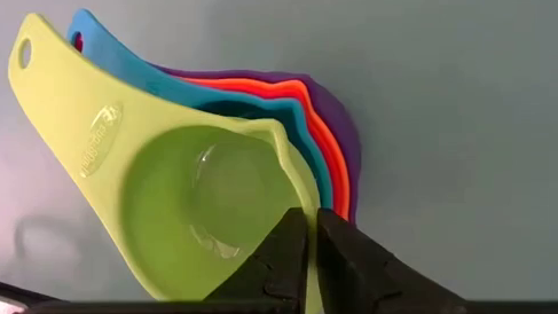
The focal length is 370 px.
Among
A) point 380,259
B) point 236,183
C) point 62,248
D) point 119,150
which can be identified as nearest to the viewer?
point 380,259

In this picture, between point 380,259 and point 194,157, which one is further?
point 194,157

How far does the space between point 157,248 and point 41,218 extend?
185mm

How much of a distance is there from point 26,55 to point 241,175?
0.085 m

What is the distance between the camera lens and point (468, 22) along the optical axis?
0.147m

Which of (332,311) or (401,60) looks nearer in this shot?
(332,311)

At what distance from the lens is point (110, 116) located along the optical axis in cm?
10.7

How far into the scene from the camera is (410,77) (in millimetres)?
159

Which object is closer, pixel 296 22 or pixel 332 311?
pixel 332 311

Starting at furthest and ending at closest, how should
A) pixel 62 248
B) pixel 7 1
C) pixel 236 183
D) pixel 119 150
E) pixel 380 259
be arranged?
1. pixel 62 248
2. pixel 7 1
3. pixel 236 183
4. pixel 119 150
5. pixel 380 259

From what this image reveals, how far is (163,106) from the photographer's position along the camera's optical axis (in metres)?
0.101

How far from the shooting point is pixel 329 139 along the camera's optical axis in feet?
0.395

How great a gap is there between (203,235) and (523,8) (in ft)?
0.482

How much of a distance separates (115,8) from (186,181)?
12.1cm

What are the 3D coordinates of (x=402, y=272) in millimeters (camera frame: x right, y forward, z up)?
(22, 67, -21)

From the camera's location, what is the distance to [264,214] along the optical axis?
127 mm

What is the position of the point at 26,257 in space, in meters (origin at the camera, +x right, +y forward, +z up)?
(-0.188, 0.273, -0.075)

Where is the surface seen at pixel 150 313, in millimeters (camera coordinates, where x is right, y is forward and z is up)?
(-12, 35, -15)

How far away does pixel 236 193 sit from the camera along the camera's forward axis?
0.130 meters

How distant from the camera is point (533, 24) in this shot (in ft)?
0.462

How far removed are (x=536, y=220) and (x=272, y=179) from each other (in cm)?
12.1

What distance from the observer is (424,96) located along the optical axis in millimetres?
160

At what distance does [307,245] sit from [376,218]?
0.107 m
